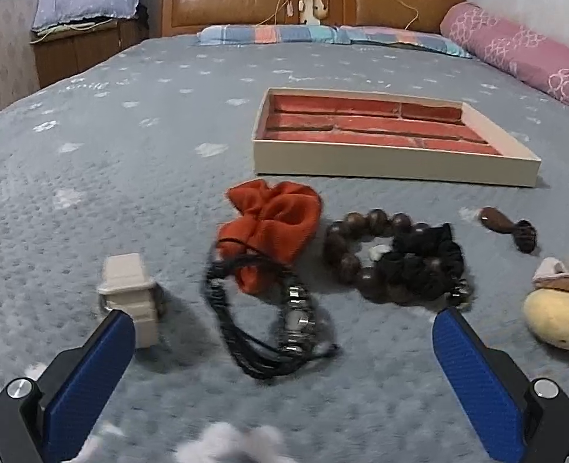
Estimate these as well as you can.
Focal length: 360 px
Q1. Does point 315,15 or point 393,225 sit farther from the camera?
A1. Point 315,15

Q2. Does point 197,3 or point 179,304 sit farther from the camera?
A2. Point 197,3

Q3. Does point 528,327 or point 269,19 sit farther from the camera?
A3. Point 269,19

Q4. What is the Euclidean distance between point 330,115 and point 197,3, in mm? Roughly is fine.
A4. 1658 mm

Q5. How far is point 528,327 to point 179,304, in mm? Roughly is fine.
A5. 222 mm

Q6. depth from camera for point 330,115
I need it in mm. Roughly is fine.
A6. 527 mm

